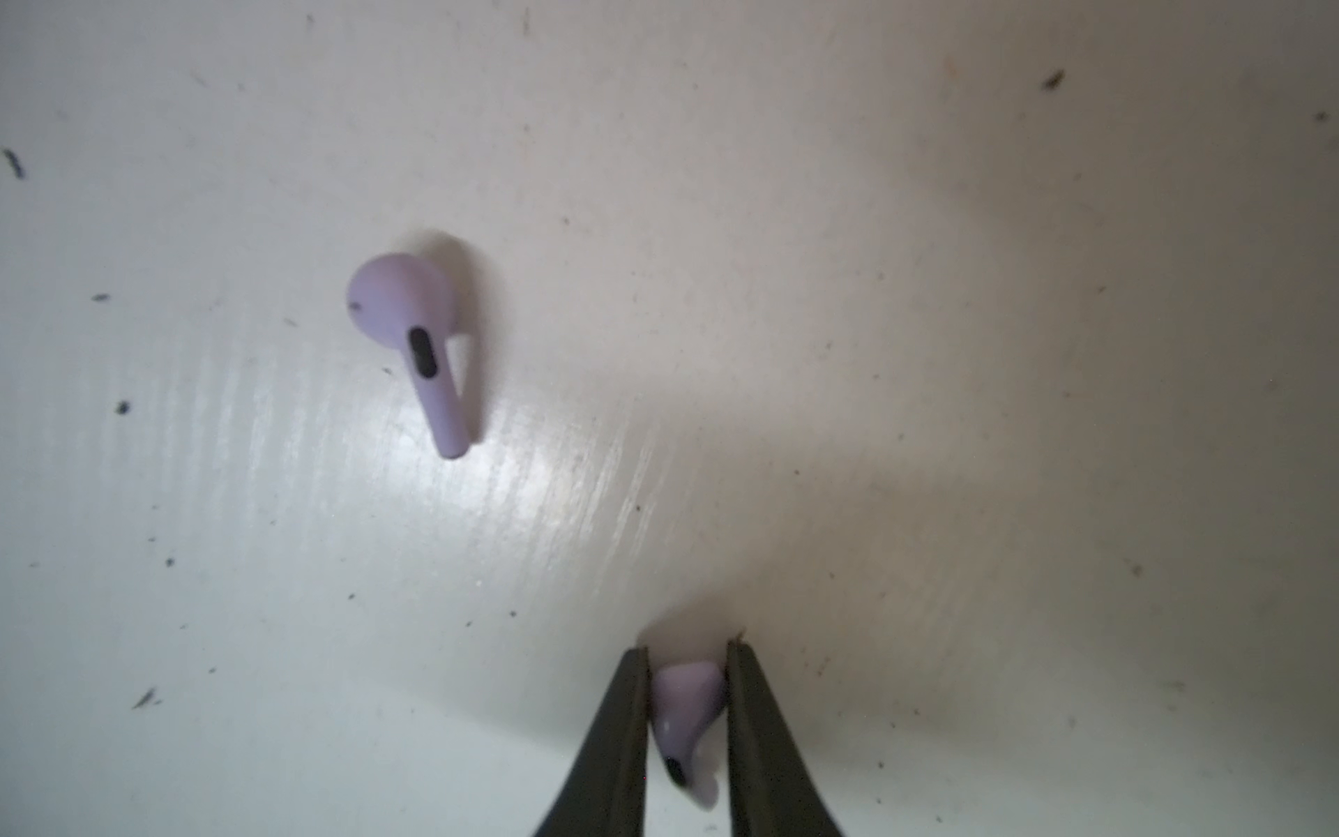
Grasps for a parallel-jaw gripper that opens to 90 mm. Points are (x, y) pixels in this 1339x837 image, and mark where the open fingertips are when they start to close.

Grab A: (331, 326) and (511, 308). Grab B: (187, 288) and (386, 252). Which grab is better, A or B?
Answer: A

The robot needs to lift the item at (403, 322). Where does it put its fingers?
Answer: [[310, 363], [547, 333]]

